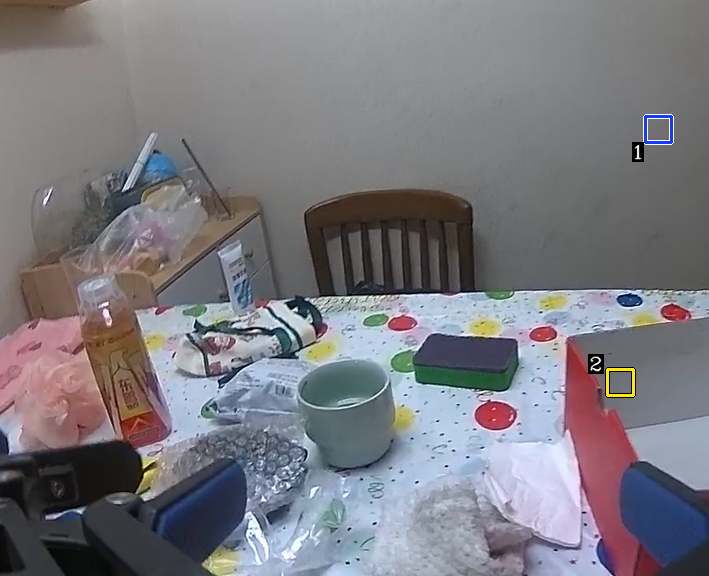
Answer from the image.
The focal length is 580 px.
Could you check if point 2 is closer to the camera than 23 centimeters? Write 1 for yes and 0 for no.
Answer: 0
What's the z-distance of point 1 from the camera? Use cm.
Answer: 123.2 centimeters
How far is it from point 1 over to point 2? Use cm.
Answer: 104.5 centimeters
